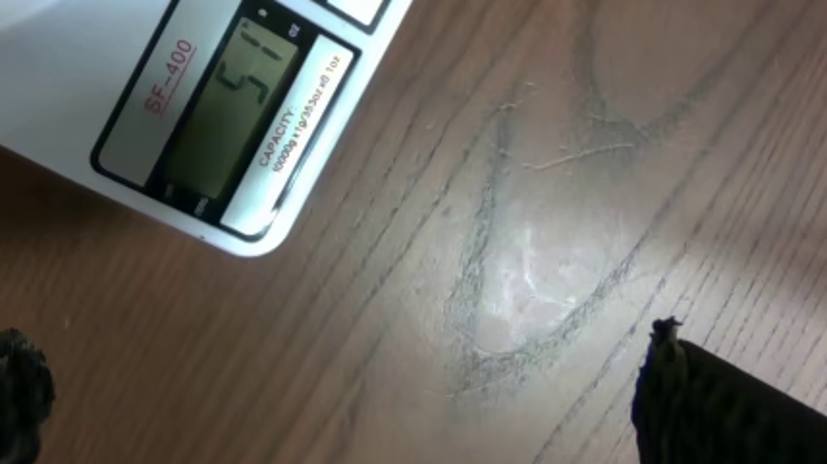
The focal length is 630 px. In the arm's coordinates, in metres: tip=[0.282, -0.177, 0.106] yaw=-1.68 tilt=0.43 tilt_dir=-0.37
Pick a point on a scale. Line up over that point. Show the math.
Scale: pixel (174, 87)
Going straight down, the gripper lands at: (303, 240)
Gap right in the image ≈ -0.039 m
Gap up in the image ≈ 0.049 m
Image right, in the arm's axes = (cos(yaw), sin(yaw)) = (cos(-1.68), sin(-1.68)) = (-0.109, -0.994)
Image up, in the arm's axes = (-sin(yaw), cos(yaw)) = (0.994, -0.109)
Move = gap right × image right + gap up × image up = -0.039 × (-0.109, -0.994) + 0.049 × (0.994, -0.109) = (0.053, 0.033) m
Goal = tip + move = (0.282, -0.177) + (0.053, 0.033) = (0.335, -0.144) m
Length of the move = √(0.053² + 0.033²) = 0.062 m
Lined up already (within 0.02 m)? 0.062 ≥ 0.02, so no
